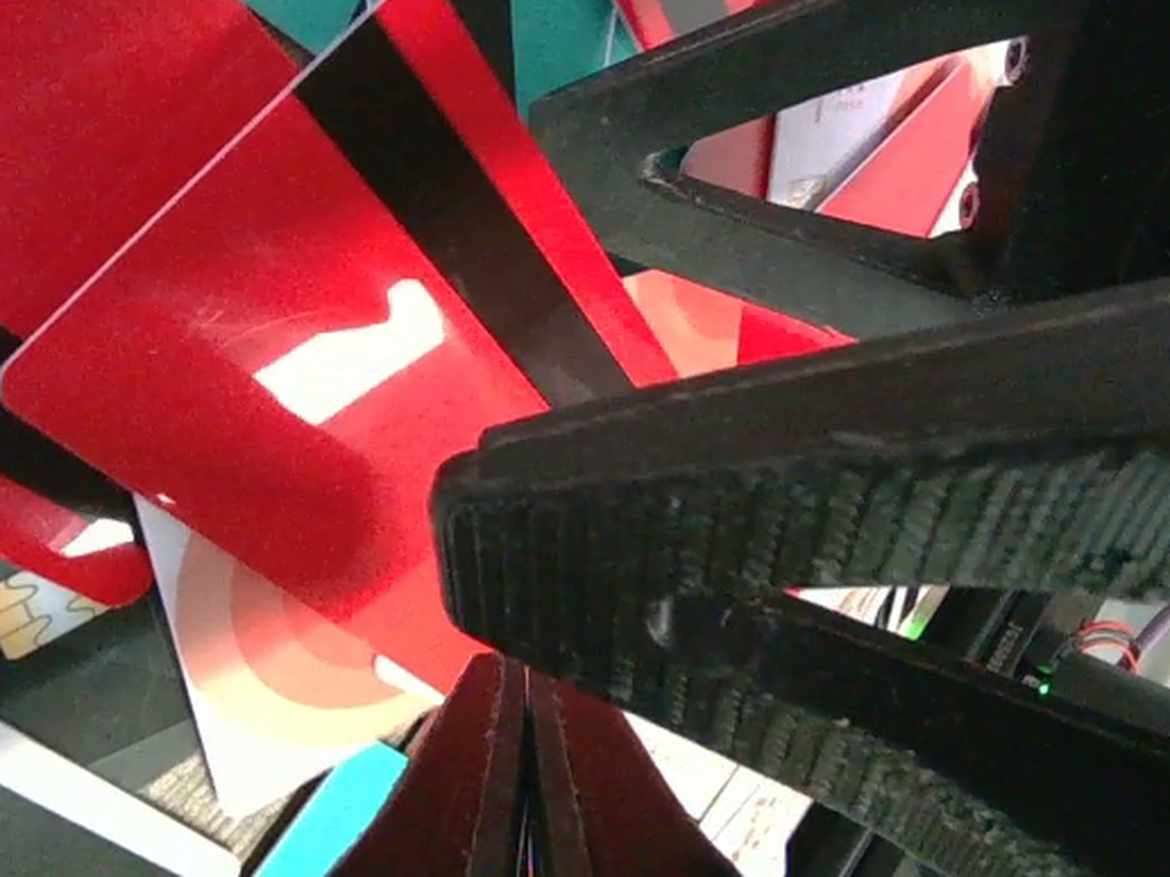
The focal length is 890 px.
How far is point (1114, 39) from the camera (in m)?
0.089
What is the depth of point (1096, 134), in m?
0.094
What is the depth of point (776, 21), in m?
0.092
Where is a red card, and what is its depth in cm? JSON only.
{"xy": [370, 288], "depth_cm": 9.4}
